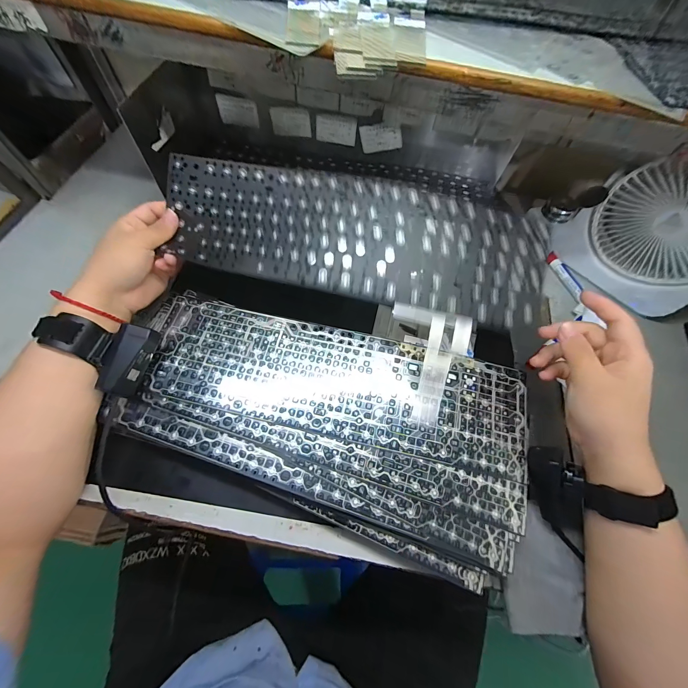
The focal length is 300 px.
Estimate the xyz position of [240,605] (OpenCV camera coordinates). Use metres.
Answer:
(-0.168, 0.426, 0.493)

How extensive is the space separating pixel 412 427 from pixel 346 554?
0.140 metres

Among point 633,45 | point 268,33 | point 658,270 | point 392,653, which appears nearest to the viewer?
point 268,33

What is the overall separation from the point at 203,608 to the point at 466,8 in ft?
2.661

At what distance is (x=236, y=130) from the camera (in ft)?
1.605

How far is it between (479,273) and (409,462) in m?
0.205

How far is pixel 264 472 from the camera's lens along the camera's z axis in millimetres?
292

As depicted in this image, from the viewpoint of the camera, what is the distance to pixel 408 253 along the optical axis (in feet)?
1.012

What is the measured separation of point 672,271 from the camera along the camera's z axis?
41.4 cm

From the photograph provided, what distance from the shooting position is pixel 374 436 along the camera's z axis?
311 mm

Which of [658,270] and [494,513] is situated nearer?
[494,513]

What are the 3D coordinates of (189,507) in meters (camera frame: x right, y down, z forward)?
(-0.156, 0.165, 0.306)

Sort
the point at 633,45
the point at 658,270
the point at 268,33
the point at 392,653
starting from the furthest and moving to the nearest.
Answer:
the point at 392,653, the point at 658,270, the point at 633,45, the point at 268,33

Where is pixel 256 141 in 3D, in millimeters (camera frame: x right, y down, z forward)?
(-143, -332, 496)

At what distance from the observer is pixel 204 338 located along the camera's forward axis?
0.350 m

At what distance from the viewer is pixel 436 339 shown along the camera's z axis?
0.999 ft

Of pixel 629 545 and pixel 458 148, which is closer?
pixel 629 545

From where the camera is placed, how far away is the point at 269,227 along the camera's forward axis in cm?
33.1

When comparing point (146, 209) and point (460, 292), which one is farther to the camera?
point (146, 209)

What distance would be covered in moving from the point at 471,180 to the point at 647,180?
212mm

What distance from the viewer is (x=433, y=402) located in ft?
1.062

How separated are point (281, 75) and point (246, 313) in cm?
23.5

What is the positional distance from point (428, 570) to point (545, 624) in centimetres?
11.8
